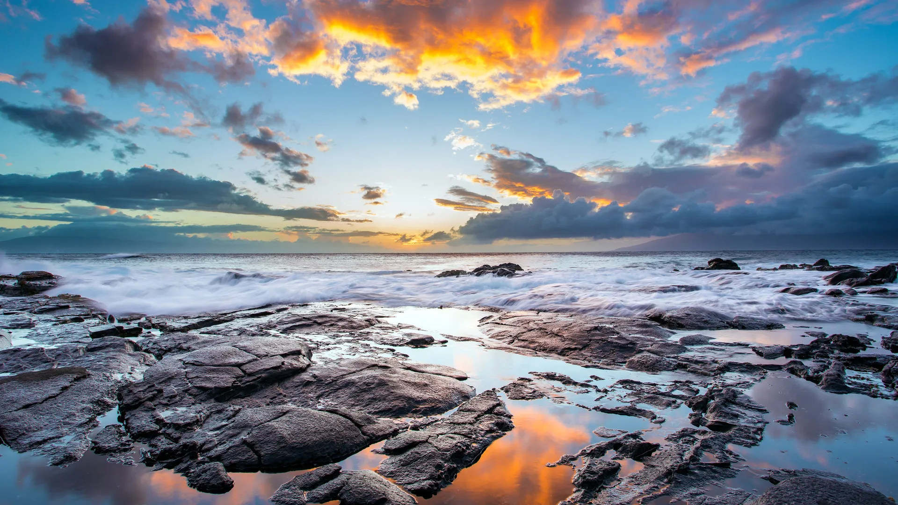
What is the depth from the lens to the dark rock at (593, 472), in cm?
282.4
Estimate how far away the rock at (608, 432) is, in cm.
348.6
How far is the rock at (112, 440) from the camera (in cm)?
333.6
